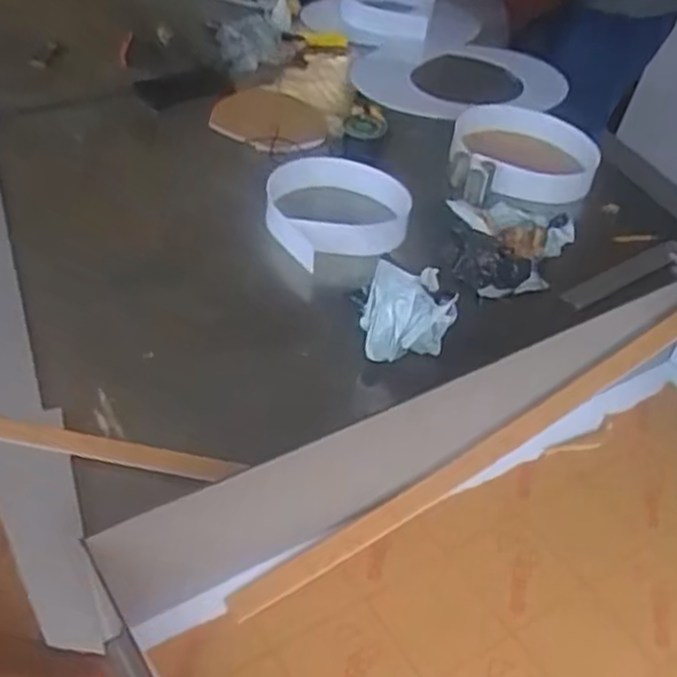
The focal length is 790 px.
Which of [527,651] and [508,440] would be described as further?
[508,440]

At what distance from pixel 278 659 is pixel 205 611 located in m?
0.08

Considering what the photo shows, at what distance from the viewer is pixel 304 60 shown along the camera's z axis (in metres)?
1.42

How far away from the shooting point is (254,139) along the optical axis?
49.91 inches

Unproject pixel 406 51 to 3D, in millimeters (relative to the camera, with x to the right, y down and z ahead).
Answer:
(131, -538, 1528)

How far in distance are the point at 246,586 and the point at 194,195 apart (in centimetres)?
61.2

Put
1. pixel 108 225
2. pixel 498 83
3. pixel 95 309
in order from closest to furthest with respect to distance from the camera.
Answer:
pixel 95 309, pixel 108 225, pixel 498 83

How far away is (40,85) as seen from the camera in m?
1.30

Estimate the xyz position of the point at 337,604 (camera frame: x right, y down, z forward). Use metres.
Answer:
(0.000, 0.242, 0.706)

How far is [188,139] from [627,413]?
2.593 ft

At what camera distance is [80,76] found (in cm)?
130.0

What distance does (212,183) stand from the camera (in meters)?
1.16

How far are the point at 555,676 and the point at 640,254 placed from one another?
26.07 inches

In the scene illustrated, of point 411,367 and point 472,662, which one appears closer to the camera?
point 472,662

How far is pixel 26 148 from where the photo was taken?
1.18 metres

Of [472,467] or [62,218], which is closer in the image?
[472,467]

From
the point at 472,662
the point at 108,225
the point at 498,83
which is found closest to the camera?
the point at 472,662

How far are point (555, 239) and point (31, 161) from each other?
2.449 feet

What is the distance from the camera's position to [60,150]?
1175mm

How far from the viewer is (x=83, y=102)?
1207mm

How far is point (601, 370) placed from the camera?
2.772 feet

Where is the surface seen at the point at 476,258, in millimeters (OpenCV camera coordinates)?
(181, -103, 1032)

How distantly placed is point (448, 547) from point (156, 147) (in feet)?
2.32
